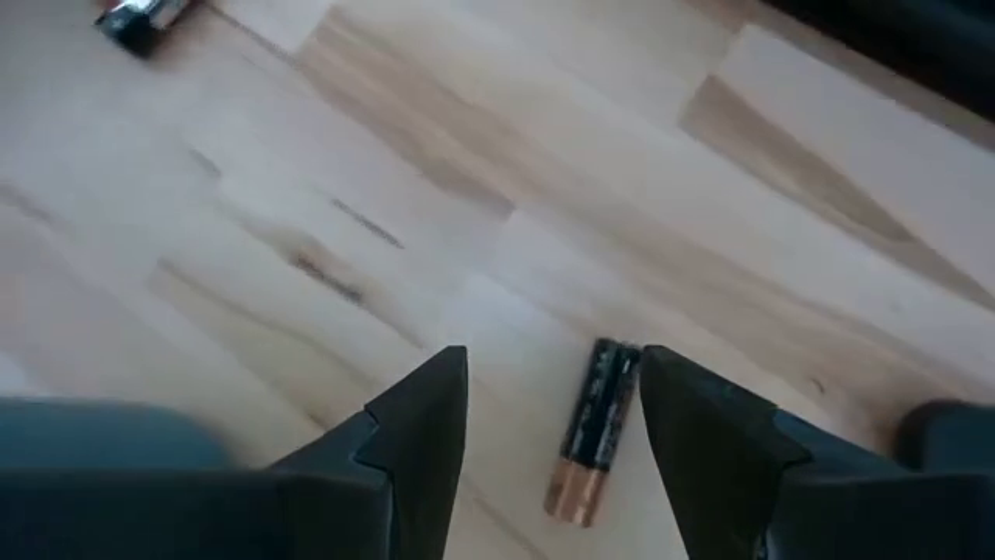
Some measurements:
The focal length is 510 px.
[request] The dark battery at pixel x=588, y=445 left or right of gripper?
A) right B) left
[reply] A) right
[request] If the robot picked up the black-and-silver battery at pixel x=129, y=31, would it need to carry it left or right to reach the dark battery at pixel x=588, y=445?
A) right B) left
[reply] A) right
[request] Toward the black-and-silver battery at pixel x=129, y=31, does the dark battery at pixel x=588, y=445 need to move up or down in the image?
A) up B) down
[reply] A) up
